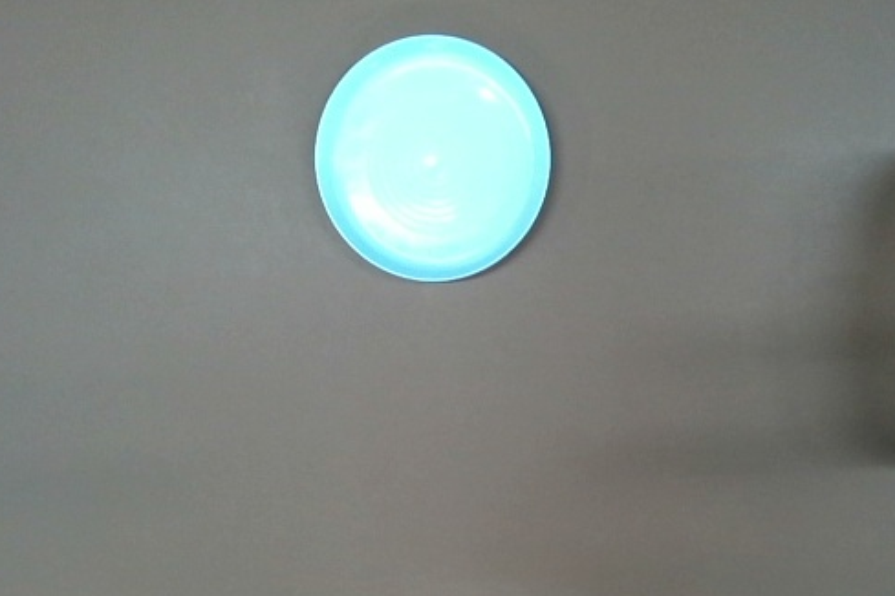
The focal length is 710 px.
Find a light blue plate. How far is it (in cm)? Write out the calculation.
Position in the image: (434, 139)
Opposite edges: (432, 35), (432, 280)
Apparent size = 280 - 35 = 245 px
True size ~ 18.5 cm
Distance = focal length * true size / apparent size = 710 * 18.5 / 245 = 53.6 cm
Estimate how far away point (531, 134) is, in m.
0.551
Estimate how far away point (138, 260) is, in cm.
59.7
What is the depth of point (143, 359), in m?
0.613
